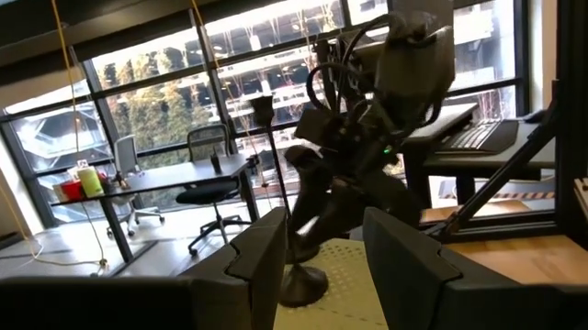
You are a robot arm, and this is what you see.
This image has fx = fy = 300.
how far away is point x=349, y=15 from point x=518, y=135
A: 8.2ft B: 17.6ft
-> A
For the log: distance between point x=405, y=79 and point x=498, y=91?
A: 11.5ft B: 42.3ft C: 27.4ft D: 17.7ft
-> A
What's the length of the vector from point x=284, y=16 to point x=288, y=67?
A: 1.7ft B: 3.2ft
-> A
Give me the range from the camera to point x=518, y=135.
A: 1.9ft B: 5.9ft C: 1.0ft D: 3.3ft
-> D
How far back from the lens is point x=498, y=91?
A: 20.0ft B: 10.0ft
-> B
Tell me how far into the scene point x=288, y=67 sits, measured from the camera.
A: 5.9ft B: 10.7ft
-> B
